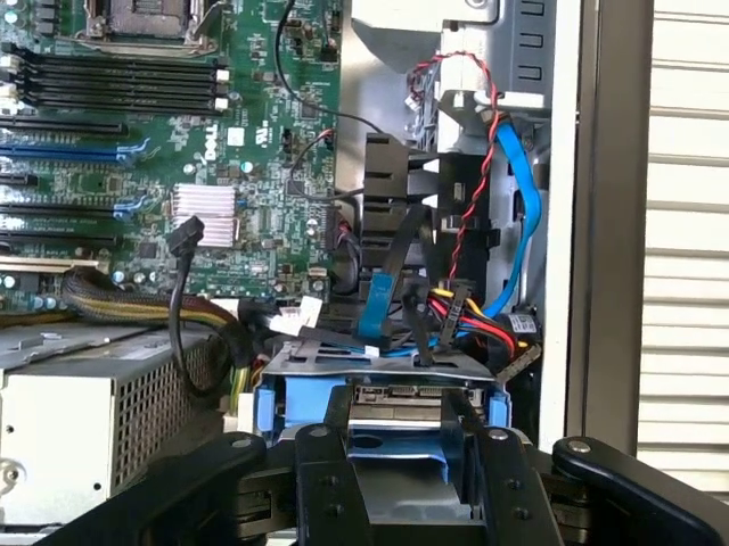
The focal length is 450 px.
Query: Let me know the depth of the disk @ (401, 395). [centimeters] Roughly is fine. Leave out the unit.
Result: 21
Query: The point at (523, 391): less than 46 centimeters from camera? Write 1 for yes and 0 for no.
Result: 1
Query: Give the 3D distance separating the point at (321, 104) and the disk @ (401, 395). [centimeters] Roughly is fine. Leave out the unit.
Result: 23
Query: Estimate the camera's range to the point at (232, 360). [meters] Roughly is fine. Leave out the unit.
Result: 0.27
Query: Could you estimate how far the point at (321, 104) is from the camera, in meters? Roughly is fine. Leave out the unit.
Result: 0.34
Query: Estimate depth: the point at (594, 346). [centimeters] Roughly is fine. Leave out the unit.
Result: 19
